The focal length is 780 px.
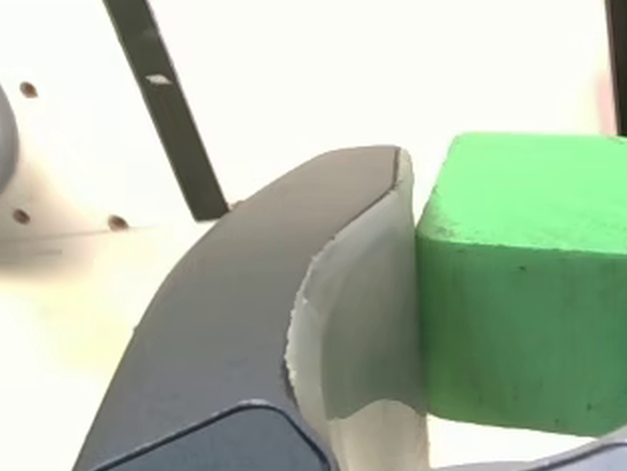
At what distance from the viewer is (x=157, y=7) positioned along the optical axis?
315 mm

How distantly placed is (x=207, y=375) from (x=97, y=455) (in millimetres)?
12

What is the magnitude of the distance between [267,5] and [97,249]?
15.9 centimetres

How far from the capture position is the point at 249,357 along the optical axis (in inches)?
3.19

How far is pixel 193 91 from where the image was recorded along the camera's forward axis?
33.1 centimetres

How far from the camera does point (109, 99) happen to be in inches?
13.57

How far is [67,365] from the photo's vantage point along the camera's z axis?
449 millimetres

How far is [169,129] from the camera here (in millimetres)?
344

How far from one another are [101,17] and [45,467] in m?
0.307

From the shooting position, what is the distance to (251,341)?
8.3 centimetres

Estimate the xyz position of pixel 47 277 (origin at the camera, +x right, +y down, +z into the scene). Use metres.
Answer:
(-0.134, 0.021, 0.415)

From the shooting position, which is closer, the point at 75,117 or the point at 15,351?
the point at 75,117

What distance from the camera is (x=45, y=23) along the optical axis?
33.4cm

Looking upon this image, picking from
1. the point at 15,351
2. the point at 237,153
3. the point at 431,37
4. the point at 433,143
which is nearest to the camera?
the point at 431,37

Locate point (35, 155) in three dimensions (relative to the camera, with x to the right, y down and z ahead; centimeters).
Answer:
(-12.6, -3.7, 37.3)

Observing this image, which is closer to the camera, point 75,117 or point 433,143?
point 433,143

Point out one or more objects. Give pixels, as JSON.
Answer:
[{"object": "green cube", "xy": [543, 277]}]
